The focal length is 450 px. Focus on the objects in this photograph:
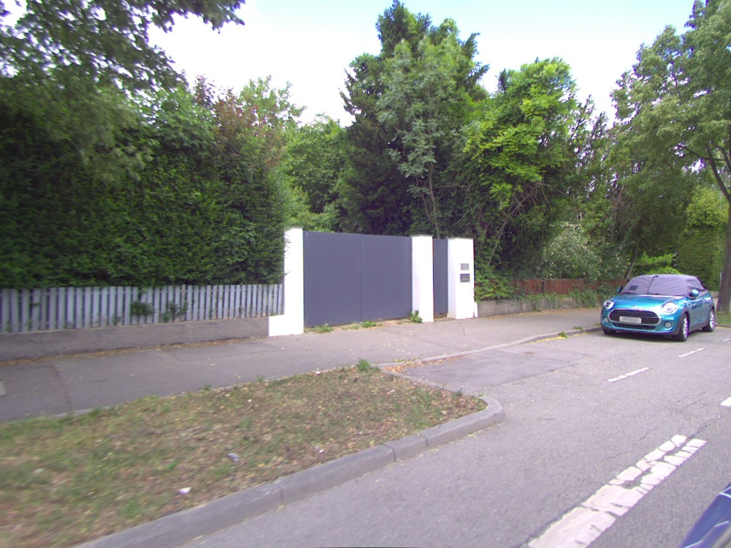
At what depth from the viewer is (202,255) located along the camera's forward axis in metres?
7.73

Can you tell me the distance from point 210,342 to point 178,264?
1.38m

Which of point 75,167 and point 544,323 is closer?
point 75,167

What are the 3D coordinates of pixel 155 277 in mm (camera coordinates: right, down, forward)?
(-3388, 63, 7367)

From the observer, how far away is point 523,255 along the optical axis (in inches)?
607

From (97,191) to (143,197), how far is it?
723 mm

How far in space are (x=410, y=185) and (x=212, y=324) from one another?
8.34m

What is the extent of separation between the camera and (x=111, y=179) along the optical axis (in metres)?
6.75

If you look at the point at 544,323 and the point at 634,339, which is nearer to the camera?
the point at 634,339

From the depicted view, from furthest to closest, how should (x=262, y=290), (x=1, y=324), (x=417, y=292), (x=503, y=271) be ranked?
(x=503, y=271)
(x=417, y=292)
(x=262, y=290)
(x=1, y=324)

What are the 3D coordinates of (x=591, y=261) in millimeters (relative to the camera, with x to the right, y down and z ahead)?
(8981, -478, 17876)

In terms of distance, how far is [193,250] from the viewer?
7634 millimetres

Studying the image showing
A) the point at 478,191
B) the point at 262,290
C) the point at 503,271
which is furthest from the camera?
the point at 503,271

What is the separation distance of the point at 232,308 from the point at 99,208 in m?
2.62

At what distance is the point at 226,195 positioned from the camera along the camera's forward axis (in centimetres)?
785

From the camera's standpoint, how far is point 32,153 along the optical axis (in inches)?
244

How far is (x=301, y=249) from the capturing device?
29.8ft

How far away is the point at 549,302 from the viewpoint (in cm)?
1537

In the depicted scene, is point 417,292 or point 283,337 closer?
point 283,337

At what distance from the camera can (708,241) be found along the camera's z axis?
24.9 metres

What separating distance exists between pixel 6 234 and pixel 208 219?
2745mm

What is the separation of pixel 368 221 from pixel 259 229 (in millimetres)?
7594

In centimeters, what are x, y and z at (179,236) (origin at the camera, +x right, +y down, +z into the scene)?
(-305, -60, 746)
